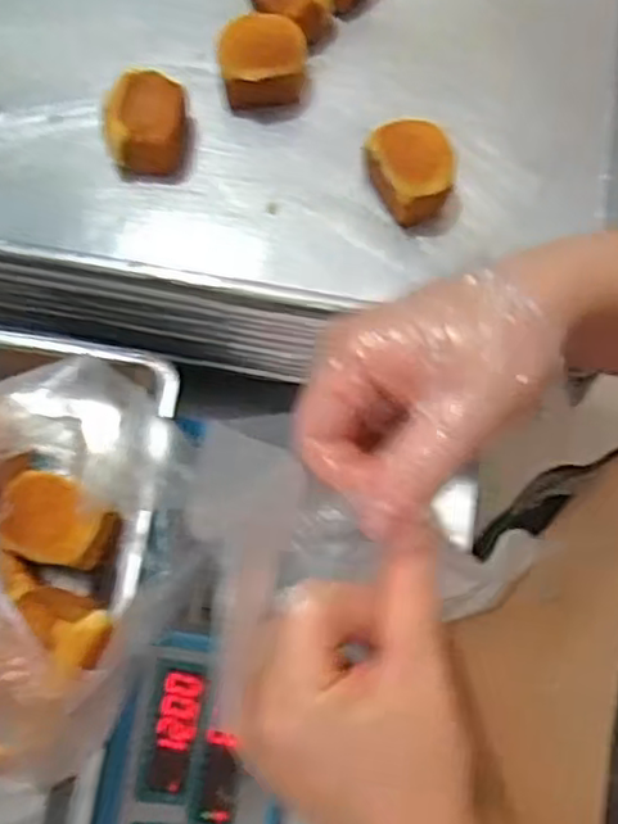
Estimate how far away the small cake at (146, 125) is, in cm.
57.0
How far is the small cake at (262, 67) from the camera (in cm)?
58.6
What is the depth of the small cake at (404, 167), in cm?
55.1
